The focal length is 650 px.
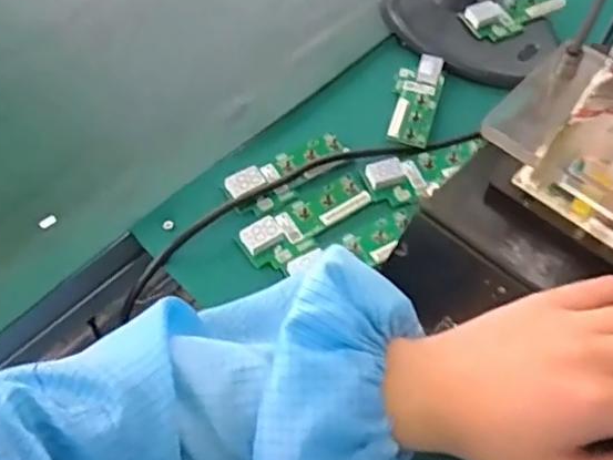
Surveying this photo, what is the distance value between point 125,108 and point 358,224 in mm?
205

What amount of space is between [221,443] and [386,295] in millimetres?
104

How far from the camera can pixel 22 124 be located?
0.491 meters

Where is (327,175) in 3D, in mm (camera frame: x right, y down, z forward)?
(16, -40, 484)

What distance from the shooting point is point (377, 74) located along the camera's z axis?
0.540 m

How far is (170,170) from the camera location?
478mm

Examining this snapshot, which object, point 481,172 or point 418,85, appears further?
point 418,85

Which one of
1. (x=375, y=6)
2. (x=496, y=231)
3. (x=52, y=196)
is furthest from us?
(x=375, y=6)

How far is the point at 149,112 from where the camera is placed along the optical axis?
1.658 ft

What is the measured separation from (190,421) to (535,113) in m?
0.258

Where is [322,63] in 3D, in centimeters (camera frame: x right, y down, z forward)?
(1.3, -13.9, 54.3)

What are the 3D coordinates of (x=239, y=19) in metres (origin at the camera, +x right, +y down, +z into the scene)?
(-0.058, -0.185, 0.570)

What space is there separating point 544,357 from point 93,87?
1.285 ft

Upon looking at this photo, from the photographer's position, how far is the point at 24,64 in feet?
1.673

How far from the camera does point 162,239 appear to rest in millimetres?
458

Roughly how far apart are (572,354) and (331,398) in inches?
4.12

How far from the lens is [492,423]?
0.921ft

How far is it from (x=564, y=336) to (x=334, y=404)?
0.347 ft

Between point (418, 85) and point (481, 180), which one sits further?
point (418, 85)

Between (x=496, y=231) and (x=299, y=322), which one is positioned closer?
(x=299, y=322)

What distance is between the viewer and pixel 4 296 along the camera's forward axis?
42.4 centimetres

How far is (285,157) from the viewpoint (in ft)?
1.602

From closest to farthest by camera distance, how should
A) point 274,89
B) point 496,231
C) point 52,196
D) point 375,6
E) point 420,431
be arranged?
point 420,431 < point 496,231 < point 52,196 < point 274,89 < point 375,6
